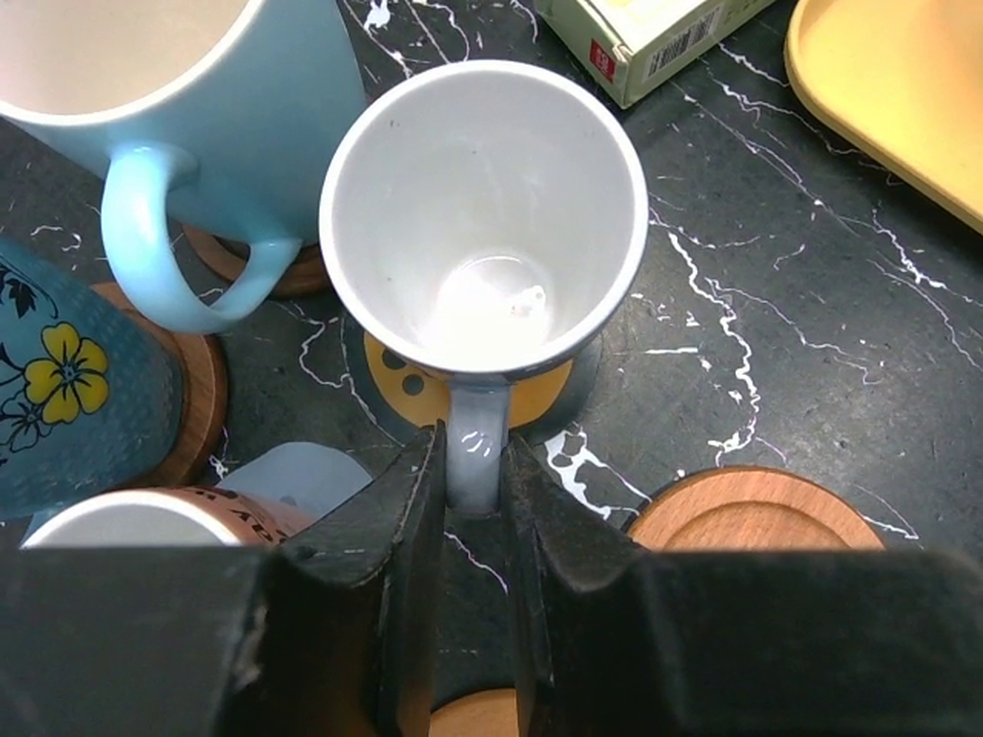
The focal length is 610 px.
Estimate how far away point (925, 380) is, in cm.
19.4
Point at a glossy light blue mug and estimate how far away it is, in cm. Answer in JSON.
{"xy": [231, 92], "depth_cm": 12.4}
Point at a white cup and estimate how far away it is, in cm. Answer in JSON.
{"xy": [484, 231], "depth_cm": 15.5}
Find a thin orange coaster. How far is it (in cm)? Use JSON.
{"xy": [541, 403], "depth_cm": 20.6}
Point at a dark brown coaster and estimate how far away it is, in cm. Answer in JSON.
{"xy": [300, 277], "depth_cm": 21.6}
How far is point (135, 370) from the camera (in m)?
0.17
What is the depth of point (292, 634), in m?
0.04
